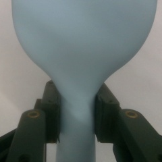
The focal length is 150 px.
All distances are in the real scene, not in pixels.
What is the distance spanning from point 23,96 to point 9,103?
0.018 m

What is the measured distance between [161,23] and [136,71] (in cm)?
9.2

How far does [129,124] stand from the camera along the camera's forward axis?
6.6 centimetres

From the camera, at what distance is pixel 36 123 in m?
0.062

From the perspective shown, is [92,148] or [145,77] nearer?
[92,148]

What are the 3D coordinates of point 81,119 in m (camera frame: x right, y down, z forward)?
(0.000, 0.022, 0.085)

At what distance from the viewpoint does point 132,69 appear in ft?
0.671

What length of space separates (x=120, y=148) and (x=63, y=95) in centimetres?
3.9

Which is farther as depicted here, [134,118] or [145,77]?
[145,77]

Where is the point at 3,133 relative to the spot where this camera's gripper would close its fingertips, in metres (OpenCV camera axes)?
(-0.081, 0.052, 0.041)

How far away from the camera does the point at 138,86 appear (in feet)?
0.650

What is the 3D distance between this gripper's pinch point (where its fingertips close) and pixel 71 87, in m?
0.028

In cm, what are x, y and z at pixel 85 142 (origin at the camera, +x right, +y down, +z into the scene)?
(0.3, 3.6, 8.5)

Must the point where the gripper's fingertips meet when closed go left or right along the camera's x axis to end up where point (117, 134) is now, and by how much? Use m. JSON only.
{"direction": "right", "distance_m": 0.024}

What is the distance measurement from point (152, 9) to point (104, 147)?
0.141 m

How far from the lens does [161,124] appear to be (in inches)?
7.35

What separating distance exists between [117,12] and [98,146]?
14.1 cm

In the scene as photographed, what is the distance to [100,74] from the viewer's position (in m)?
0.084

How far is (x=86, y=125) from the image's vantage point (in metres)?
0.086

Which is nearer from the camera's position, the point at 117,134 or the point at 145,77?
the point at 117,134

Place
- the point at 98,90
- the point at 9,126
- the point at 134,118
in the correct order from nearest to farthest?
1. the point at 134,118
2. the point at 98,90
3. the point at 9,126

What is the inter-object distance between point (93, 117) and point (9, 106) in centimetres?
12.0

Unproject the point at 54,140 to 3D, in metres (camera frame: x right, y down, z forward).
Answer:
(-0.014, 0.032, 0.077)

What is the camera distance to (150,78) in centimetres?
20.4

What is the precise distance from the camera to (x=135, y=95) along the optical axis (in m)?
0.194

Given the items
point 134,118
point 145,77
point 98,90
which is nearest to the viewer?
point 134,118

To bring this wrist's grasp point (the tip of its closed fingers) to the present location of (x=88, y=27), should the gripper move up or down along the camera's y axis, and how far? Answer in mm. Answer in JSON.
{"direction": "up", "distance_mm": 33}
